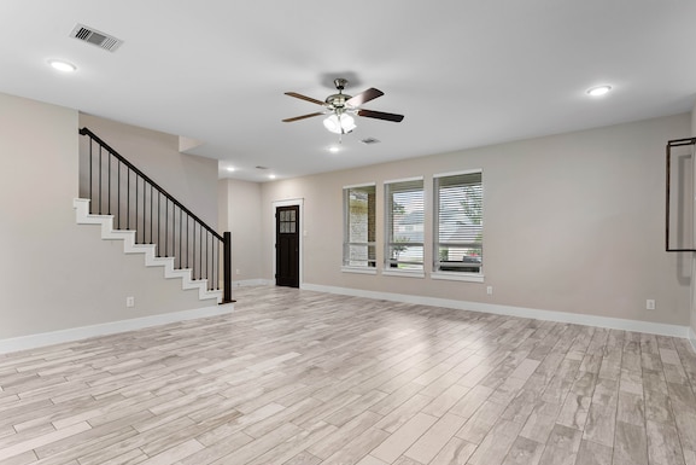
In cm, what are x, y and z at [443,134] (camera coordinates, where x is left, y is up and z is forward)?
(-143, 146, 515)

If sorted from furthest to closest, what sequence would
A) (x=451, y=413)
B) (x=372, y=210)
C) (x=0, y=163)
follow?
(x=372, y=210) > (x=0, y=163) > (x=451, y=413)

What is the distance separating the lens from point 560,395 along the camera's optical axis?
262 cm

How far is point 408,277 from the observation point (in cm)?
666

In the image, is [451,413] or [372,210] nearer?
[451,413]

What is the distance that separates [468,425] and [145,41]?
147 inches

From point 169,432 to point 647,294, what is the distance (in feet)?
18.0

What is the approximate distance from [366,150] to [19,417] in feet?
17.2

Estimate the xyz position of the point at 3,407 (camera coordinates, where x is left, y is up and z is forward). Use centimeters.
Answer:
(250, -127, 249)

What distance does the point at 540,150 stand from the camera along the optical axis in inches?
205

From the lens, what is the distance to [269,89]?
3.63 meters

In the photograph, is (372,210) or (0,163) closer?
(0,163)

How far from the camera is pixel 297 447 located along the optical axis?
1.96 m

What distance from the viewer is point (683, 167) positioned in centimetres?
417

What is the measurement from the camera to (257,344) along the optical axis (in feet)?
12.9

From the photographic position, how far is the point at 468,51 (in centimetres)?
288

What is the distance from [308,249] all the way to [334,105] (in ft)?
17.3

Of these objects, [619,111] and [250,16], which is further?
[619,111]

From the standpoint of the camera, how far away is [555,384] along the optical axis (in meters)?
2.82

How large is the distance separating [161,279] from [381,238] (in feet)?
13.2

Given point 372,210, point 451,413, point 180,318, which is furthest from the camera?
point 372,210

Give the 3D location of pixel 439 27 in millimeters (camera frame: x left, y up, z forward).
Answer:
(-680, 1514, 2551)

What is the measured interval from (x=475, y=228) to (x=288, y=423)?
4711 mm
